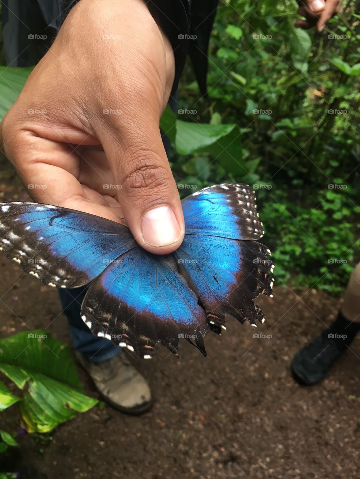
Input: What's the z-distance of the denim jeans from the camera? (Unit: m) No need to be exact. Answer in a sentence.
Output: From the look of it, the denim jeans are 1.4 m from the camera.
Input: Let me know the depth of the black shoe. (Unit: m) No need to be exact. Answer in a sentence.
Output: Along the camera's viewing axis, the black shoe is 1.4 m out.
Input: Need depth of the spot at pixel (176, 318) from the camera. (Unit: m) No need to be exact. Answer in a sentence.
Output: From the lens, the spot at pixel (176, 318) is about 0.9 m away.
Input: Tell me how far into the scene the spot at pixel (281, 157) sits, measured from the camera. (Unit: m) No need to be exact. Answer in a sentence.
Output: In camera coordinates, the spot at pixel (281, 157) has a depth of 2.0 m.
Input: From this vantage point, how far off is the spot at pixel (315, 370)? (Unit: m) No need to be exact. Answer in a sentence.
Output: The image puts the spot at pixel (315, 370) at a depth of 1.4 m.
